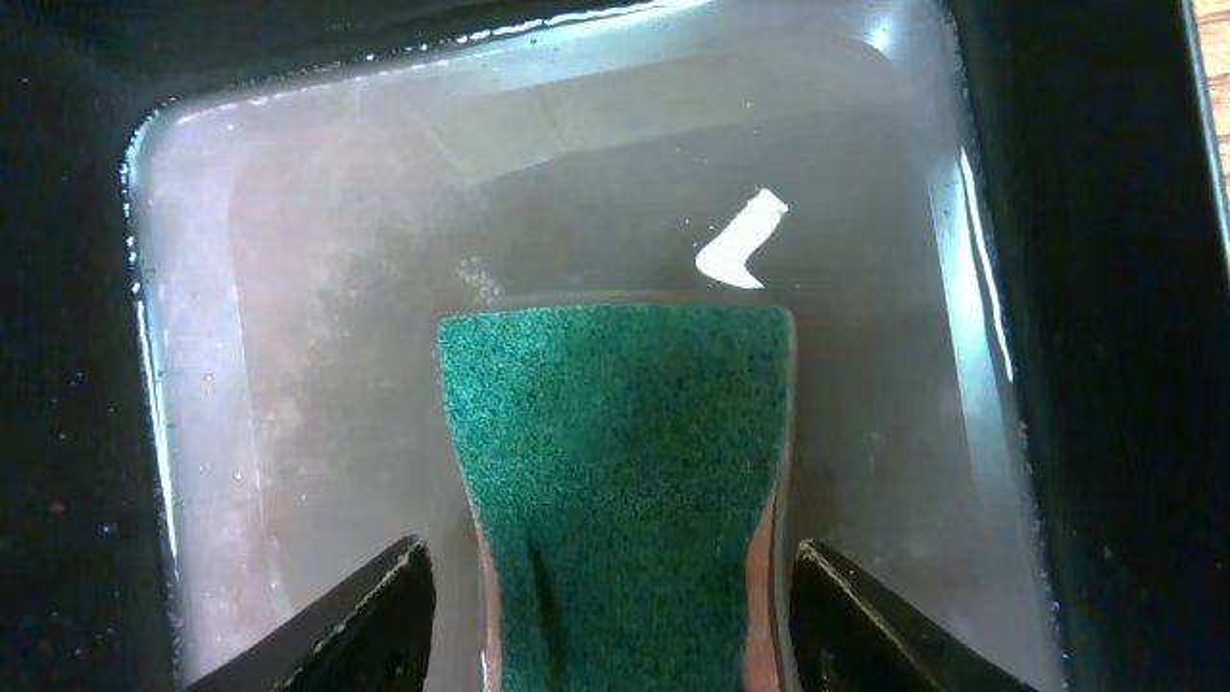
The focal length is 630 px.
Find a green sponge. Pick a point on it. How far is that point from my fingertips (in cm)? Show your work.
Where the fingertips would meet: pixel (608, 572), depth ~ 9.5 cm
Green sponge: pixel (617, 402), depth ~ 9.3 cm
Ahead = object depth - fingertip depth = 9.3 - 9.5 = -0.2 cm
Right of the fingertips ~ 0.1 cm
Down from the fingertips ~ -2.6 cm
Straight-line distance = sqrt(ahead**2 + right**2 + down**2) = sqrt((-0.2)**2 + 0.1**2 + (-2.6)**2) = 2.6 cm
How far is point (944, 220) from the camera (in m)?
0.115
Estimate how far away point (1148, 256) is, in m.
0.085
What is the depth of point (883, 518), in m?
0.116
